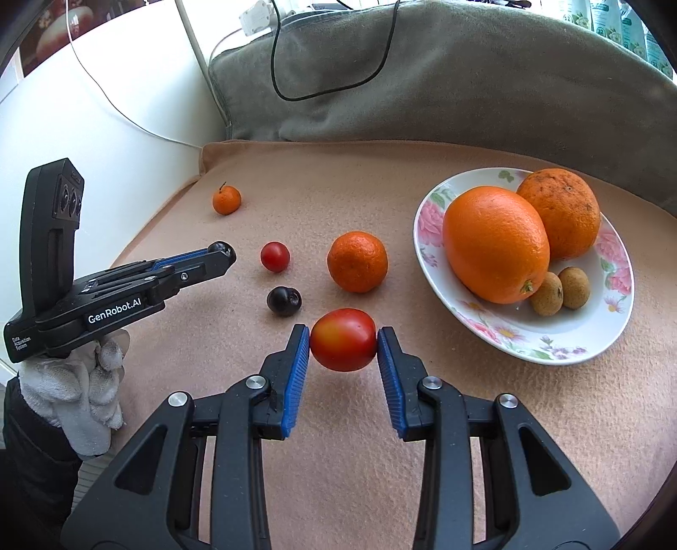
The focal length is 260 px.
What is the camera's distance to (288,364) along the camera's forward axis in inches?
3.43

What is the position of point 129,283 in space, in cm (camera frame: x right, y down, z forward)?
(-11.5, 0.9, 10.8)

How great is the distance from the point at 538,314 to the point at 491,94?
0.208 metres

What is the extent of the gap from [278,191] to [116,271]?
8.14 inches

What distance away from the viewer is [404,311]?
163 millimetres

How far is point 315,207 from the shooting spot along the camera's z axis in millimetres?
261

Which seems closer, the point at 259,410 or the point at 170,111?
the point at 259,410

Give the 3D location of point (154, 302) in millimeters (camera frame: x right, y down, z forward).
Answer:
(-97, 19, 111)

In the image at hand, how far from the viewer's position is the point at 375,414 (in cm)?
12.4

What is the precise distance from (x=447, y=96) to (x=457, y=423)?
27.2cm

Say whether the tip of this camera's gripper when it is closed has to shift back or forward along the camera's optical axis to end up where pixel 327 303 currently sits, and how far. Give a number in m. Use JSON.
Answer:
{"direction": "forward", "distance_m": 0.054}

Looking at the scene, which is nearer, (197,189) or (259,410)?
(259,410)

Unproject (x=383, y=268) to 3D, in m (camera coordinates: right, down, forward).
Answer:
(0.028, 0.000, 0.167)

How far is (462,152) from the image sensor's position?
0.248m

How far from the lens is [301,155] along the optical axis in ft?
1.143

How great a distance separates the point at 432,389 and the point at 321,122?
34.0 cm

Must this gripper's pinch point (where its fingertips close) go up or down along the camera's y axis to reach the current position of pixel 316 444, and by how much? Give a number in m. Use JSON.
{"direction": "down", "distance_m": 0.060}

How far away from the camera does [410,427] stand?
0.199 feet

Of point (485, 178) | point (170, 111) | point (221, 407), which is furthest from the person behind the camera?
point (170, 111)

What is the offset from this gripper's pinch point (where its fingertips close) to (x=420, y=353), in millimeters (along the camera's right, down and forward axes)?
(46, 14, 13)

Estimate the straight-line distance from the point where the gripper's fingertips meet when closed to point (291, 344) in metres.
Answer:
0.035

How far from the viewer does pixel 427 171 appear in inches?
10.00

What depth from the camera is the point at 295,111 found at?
0.329 metres

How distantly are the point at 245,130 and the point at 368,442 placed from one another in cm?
47.6

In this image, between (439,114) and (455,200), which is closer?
(455,200)

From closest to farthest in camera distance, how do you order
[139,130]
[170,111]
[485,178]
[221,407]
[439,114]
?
[221,407] < [485,178] < [439,114] < [139,130] < [170,111]

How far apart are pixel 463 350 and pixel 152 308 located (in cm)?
17.4
